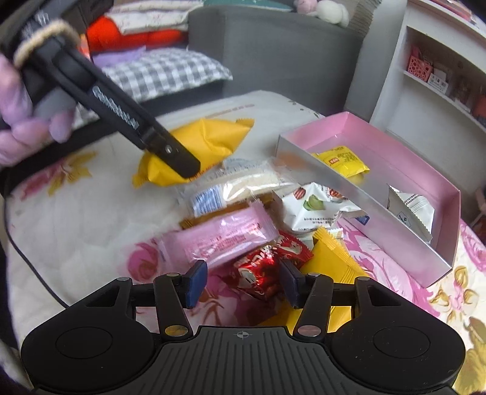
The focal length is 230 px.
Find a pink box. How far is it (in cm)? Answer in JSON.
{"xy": [394, 165], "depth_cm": 33.1}
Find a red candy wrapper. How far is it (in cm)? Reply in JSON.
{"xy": [254, 273], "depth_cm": 15.9}
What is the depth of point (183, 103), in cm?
44.1
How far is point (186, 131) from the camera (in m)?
0.183
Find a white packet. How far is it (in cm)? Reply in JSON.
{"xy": [313, 206], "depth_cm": 18.6}
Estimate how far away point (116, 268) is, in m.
0.180
